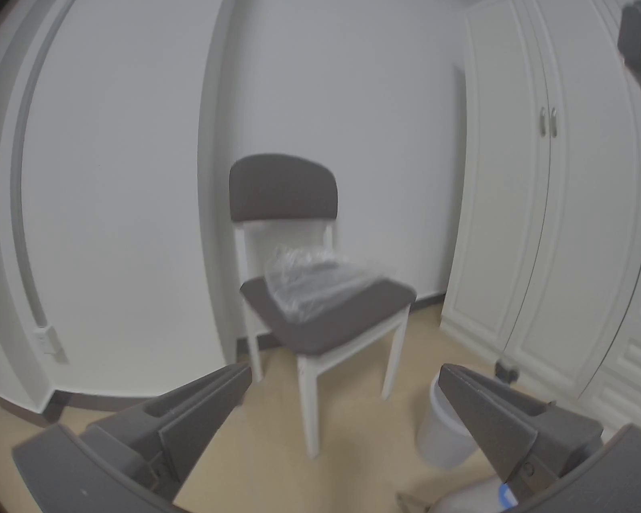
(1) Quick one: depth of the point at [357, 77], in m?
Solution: Estimated at 0.738 m.
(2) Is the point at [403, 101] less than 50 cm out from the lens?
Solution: No.
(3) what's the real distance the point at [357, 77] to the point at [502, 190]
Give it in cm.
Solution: About 78.8 cm apart.
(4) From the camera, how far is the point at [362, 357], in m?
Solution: About 0.867 m from the camera.
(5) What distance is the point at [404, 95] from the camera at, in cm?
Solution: Approximately 82.4 cm.
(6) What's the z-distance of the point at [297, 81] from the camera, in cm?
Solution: It's roughly 67.6 cm from the lens.
